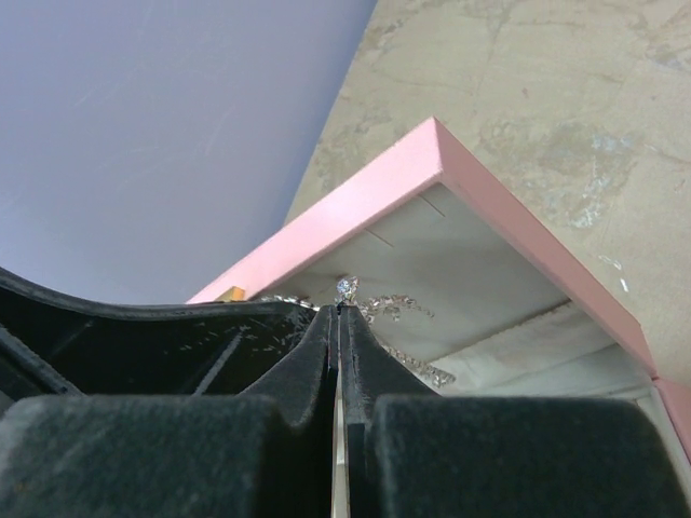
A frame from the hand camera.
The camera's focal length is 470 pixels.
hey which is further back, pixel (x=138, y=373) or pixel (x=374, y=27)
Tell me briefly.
Of the pair pixel (x=138, y=373) and pixel (x=374, y=27), the one farther out is pixel (x=374, y=27).
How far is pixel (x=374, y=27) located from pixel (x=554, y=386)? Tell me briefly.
A string stretched from pixel (x=374, y=27) to pixel (x=554, y=386) would measure 51.7 cm.
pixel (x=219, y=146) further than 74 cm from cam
No.
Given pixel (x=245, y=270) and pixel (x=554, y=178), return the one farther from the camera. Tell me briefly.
For pixel (x=245, y=270) versus pixel (x=554, y=178), the deeper object is pixel (x=554, y=178).
